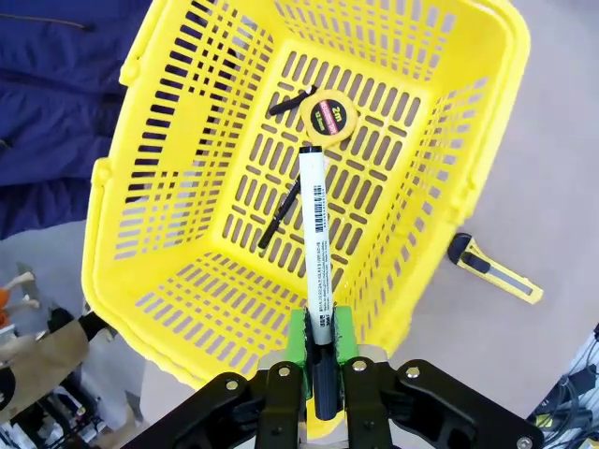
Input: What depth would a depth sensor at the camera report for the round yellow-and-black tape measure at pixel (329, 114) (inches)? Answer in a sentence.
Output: It's roughly 13.5 inches from the lens.
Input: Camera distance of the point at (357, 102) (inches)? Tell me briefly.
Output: Somewhere near 14.0 inches.
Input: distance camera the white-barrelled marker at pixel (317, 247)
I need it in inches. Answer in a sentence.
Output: The camera is 5.2 inches from the white-barrelled marker at pixel (317, 247).
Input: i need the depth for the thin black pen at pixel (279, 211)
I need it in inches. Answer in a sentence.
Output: Its depth is about 15.4 inches.
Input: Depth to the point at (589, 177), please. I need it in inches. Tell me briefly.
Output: Around 11.7 inches.
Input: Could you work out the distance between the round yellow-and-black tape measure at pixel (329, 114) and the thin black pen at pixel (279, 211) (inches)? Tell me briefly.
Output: 4.9 inches or so.
